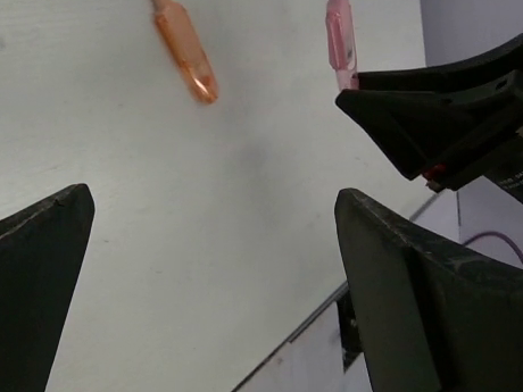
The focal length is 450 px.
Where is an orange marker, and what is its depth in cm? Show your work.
Pixel: (174, 25)
Endpoints: (165, 41), (192, 27)
Size in the image = √((192 − 165)² + (41 − 27)²) = 30 px
True size ≈ 2.5 cm
Depth = focal length × true size ÷ size in the image = 450 × 2.5 ÷ 30 = 37.5 cm
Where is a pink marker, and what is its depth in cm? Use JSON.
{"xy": [339, 19], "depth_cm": 29.3}
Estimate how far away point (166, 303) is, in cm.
36.8
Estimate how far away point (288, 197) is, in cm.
47.2
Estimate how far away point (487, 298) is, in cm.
6.2
